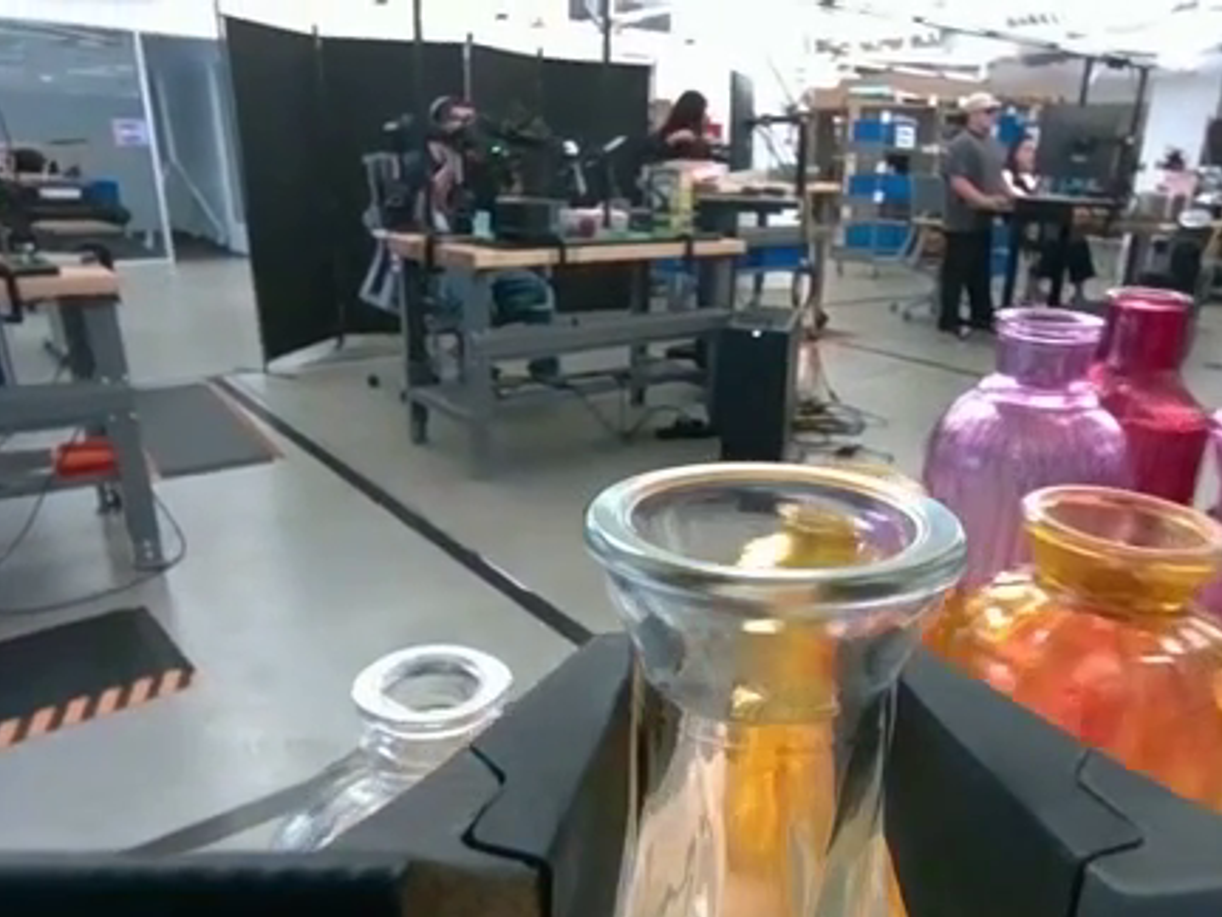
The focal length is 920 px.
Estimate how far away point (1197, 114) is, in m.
5.086
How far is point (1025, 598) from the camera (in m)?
0.165
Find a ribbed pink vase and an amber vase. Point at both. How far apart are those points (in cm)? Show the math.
Ribbed pink vase: at (1028, 437), depth ≈ 26.1 cm
Amber vase: at (1084, 635), depth ≈ 15.5 cm
Gap in the image plane ≈ 5.3 cm
Depth gap = 26.1 - 15.5 = 10.6 cm
Distance = sqrt(gap in the image plane^2 + depth gap^2) = sqrt(5.3^2 + 10.6^2) = 11.9 cm
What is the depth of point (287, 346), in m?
4.648
